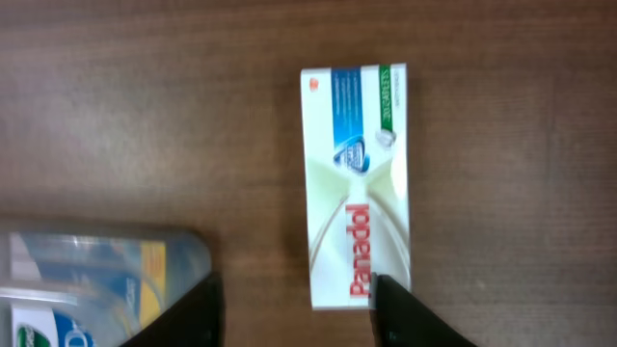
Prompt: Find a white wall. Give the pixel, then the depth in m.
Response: I don't see any white wall in this image.

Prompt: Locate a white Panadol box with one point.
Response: (x=356, y=183)

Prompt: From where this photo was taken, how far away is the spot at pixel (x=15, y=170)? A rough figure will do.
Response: around 0.18m

